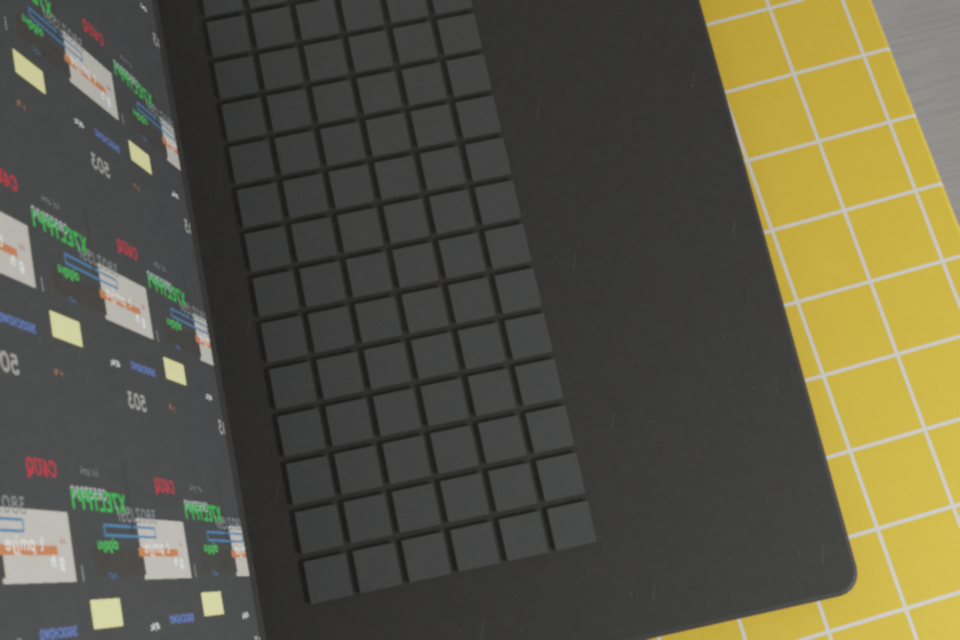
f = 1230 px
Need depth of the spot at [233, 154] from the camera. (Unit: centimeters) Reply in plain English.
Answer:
It's roughly 50.6 centimeters from the lens.
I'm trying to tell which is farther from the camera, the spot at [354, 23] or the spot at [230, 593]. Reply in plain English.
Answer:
The spot at [354, 23], it's more distant.
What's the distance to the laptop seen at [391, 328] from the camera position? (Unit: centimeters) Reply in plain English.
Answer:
Estimated at 49.1 centimeters.
